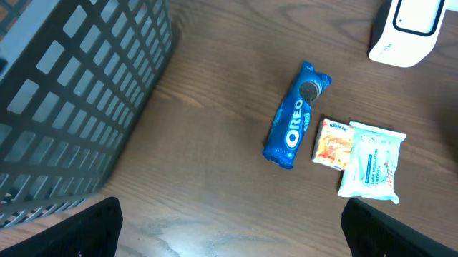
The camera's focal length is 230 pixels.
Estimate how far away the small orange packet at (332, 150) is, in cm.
37.1
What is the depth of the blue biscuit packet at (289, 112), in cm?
39.0
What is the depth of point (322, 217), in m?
0.371
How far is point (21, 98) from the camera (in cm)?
16.4
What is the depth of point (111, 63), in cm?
25.8
